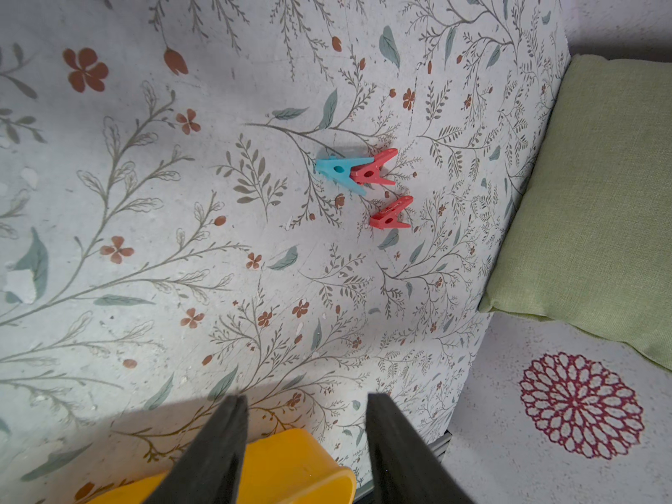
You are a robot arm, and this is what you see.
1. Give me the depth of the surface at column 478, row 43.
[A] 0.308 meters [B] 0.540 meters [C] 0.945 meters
A
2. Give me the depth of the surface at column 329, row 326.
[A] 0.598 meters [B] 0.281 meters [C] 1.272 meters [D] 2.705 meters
B
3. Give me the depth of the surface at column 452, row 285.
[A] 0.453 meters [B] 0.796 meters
A
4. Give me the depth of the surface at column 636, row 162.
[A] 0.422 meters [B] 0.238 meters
A
